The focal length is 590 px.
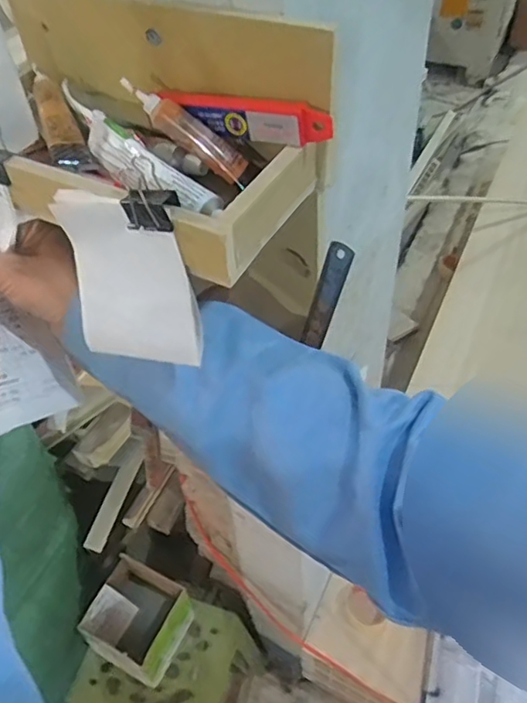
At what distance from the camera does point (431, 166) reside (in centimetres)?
256.8

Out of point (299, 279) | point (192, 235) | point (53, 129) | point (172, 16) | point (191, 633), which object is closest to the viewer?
point (192, 235)

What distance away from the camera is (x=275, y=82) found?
34.5cm

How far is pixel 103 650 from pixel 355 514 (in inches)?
36.45

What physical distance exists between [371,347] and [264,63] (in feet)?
1.995

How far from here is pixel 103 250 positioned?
0.350 metres

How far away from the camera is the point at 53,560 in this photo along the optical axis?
3.948 ft

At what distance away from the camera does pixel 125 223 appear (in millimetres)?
334

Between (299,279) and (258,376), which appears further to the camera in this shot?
(299,279)

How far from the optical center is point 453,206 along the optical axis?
2297 mm

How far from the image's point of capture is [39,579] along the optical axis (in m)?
1.191

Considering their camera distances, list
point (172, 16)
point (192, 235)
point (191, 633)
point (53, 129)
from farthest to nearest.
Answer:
point (191, 633)
point (53, 129)
point (172, 16)
point (192, 235)

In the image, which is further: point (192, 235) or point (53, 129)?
point (53, 129)

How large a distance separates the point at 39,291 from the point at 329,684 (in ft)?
3.885

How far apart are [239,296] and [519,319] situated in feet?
5.066

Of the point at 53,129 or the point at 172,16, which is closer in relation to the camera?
the point at 172,16

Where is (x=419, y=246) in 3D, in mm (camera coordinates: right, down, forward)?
(570, -385, 2155)

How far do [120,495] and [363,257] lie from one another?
882 mm

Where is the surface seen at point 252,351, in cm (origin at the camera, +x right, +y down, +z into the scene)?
(-0.8, -0.1, 42.3)

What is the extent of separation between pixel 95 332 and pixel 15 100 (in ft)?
0.566

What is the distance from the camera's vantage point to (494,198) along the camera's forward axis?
204.3 centimetres

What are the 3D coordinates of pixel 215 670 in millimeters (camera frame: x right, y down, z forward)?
(-90, 585, 1160)

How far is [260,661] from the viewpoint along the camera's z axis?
1.422 meters
